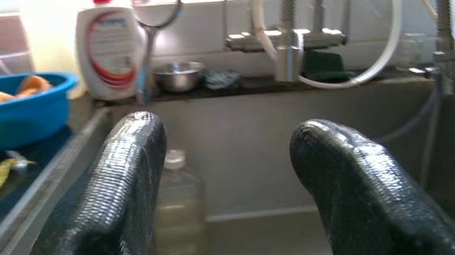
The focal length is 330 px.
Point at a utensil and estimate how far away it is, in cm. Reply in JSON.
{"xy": [174, 78], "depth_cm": 48.9}
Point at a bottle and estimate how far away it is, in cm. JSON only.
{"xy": [180, 234], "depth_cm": 49.5}
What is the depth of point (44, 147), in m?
0.34
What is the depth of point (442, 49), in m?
0.38
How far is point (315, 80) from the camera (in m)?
0.51
